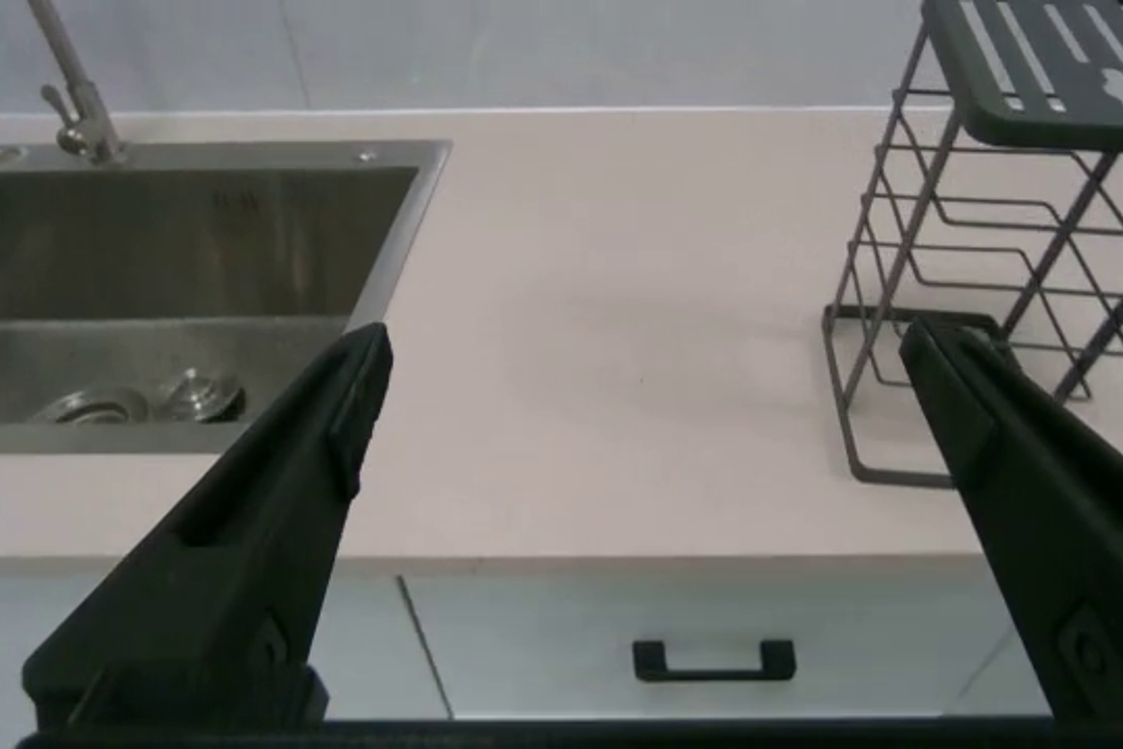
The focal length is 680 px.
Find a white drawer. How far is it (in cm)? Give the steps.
Pixel: (893, 627)
Edge pixels: (432, 646), (998, 637)
Size in the image = sqrt((998 - 432)^2 + (646 - 637)^2) = 566 px
Real size: about 33.7 cm
Depth = focal length * real size / size in the image = 680 * 33.7 / 566 = 40.5 cm
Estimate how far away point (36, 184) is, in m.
0.680
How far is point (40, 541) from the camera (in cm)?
35.0
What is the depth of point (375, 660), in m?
0.408
